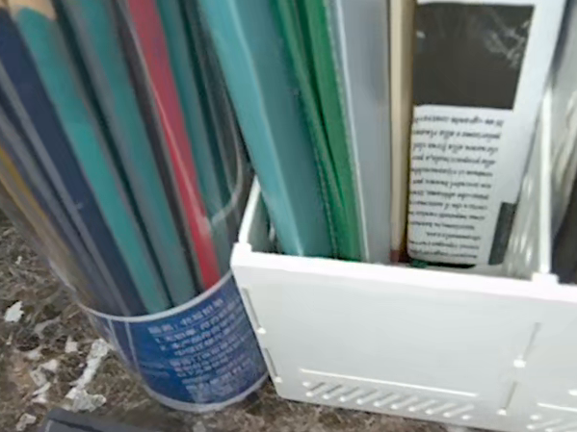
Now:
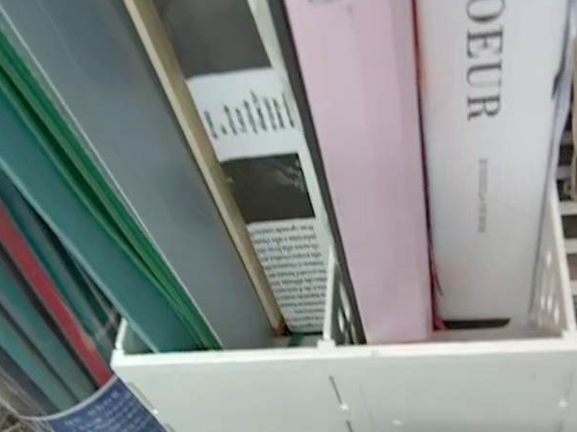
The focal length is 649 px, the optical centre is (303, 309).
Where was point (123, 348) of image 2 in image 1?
[249, 242]
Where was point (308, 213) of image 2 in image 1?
[506, 101]
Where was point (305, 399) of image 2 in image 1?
[476, 346]
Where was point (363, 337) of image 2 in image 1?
out of view
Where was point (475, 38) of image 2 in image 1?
out of view
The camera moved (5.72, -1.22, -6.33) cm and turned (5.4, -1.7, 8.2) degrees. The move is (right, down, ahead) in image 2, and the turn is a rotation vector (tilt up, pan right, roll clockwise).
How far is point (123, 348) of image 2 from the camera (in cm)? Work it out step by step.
Same point in image 1: (249, 242)
Lens distortion: small
Without the rotation = (249, 242) rotated by (-5.4, 1.7, -8.2) degrees = (264, 310)
Parallax in x = 264 − 123 = 141 px
Pixels from centre = 264 − 303 = -39 px
Depth = (focal length × move right − pixels from centre × move ahead) / parallax = (649 × 5.72 − (-39) × (-6.33)) / 141 = (3712.28 − 246.87) / 141 = 3465.41 / 141 = 24.6 cm
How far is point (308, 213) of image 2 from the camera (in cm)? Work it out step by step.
Same point in image 1: (506, 101)
Lens distortion: small, but non-square pixels can throw off triangulation
Depth ≈ 26.2 cm
